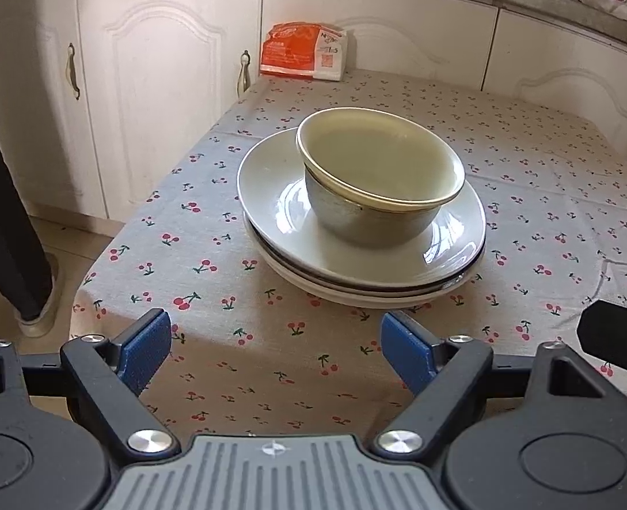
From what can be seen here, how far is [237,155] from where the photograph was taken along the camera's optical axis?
39.1 cm

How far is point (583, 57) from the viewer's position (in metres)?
0.587

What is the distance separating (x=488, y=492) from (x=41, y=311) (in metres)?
1.008

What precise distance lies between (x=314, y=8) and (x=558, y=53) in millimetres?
426

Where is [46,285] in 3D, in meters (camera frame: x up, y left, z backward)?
(-0.079, 0.597, -0.842)

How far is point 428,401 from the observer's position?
77 mm

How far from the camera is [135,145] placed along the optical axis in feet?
2.711

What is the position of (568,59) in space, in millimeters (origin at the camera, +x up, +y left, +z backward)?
(324, -448, -596)

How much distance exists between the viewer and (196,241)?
0.301m

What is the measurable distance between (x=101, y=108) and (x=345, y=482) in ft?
2.978

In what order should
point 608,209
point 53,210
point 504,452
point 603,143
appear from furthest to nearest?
point 53,210 > point 603,143 > point 608,209 > point 504,452

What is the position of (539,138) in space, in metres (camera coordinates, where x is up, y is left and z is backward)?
(0.153, -0.312, -0.519)

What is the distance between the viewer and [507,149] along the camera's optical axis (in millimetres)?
471

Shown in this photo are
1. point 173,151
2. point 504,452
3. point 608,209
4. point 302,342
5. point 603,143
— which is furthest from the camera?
point 173,151

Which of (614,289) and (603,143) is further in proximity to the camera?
(603,143)

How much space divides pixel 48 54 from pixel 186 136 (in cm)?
36.8

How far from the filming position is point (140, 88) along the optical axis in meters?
0.744

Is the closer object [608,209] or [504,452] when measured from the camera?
[504,452]

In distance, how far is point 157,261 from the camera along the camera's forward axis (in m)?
0.282

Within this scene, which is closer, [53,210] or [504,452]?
[504,452]

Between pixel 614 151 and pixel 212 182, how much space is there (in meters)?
0.584

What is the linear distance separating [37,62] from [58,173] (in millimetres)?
282

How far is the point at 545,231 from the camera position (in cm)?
34.7
